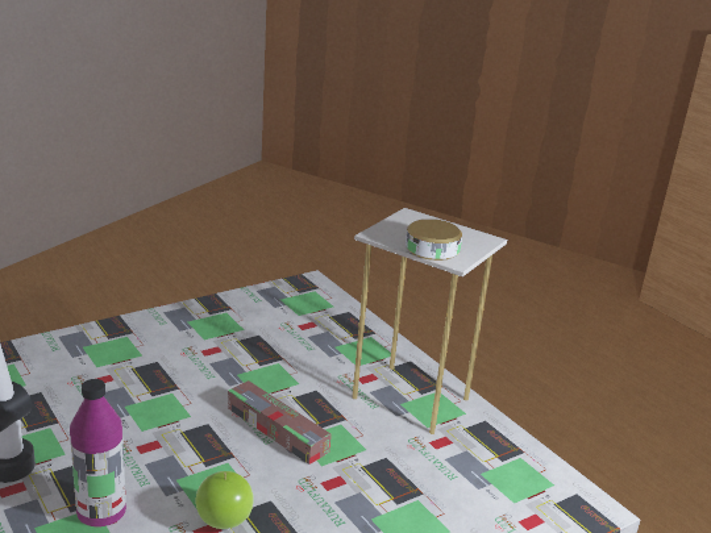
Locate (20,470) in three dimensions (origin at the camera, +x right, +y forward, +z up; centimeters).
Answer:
(-48.9, 127.0, -29.8)

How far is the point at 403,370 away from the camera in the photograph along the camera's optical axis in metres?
1.631

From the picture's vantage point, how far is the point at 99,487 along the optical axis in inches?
46.44

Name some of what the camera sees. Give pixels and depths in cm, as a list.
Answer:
- can (433, 240): 132.2 cm

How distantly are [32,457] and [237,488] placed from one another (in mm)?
329

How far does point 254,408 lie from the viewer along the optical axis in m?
1.424

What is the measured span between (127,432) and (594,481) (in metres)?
1.792

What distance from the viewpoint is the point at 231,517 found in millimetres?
1192

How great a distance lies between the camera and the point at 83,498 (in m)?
1.190

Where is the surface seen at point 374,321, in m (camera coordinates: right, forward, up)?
(0.038, 1.785, -0.112)

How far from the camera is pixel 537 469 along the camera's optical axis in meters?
1.405

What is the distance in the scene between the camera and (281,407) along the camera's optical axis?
4.696 ft

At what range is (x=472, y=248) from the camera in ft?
4.557
